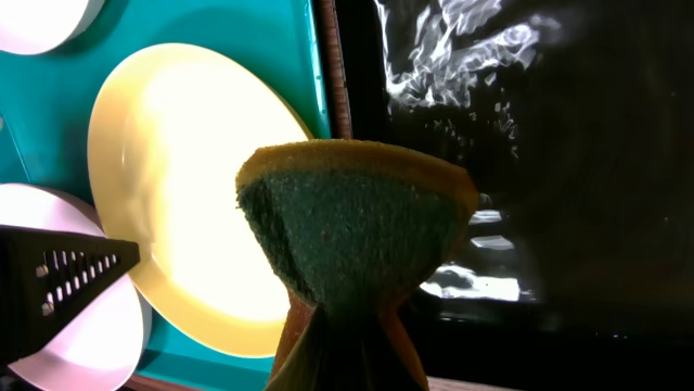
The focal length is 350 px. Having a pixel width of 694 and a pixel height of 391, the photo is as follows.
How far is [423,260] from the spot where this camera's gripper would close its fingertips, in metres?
0.032

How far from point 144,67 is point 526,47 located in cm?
20.3

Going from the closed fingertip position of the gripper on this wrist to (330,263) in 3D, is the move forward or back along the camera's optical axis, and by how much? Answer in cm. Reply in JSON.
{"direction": "back", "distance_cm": 1.8}

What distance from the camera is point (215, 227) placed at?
23.2 centimetres

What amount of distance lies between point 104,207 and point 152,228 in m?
0.037

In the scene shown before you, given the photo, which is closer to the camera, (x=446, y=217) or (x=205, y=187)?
(x=446, y=217)

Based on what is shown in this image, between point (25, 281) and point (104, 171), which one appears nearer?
point (25, 281)

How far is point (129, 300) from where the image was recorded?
0.291m

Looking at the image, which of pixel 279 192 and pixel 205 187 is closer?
pixel 279 192

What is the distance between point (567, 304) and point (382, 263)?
0.456 feet

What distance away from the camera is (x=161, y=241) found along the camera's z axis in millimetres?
253

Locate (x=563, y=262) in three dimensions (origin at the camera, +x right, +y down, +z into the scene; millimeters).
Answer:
(101, 31, 161)

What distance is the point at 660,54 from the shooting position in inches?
5.04

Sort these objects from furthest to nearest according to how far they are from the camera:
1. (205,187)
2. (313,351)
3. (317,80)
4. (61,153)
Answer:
1. (61,153)
2. (205,187)
3. (317,80)
4. (313,351)

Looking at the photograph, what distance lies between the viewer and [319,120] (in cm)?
18.4

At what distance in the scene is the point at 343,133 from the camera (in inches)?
6.86

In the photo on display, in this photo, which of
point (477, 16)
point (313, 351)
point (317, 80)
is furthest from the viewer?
point (317, 80)

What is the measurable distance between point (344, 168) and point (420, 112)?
3.90 inches

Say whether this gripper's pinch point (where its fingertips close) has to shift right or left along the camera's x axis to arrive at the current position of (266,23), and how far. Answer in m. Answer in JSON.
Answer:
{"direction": "left", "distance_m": 0.040}

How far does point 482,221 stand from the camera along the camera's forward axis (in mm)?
169

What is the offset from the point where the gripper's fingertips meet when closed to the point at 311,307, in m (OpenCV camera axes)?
(-0.007, -0.009, -0.015)

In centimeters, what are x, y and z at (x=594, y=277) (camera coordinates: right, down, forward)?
(11.4, 3.8, 15.8)

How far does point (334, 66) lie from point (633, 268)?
162mm

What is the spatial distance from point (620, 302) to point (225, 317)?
235 millimetres

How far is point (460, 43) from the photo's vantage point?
0.150m

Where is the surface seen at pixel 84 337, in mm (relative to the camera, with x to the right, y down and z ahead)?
(-245, 135, 328)

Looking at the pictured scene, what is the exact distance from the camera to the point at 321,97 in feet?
0.555
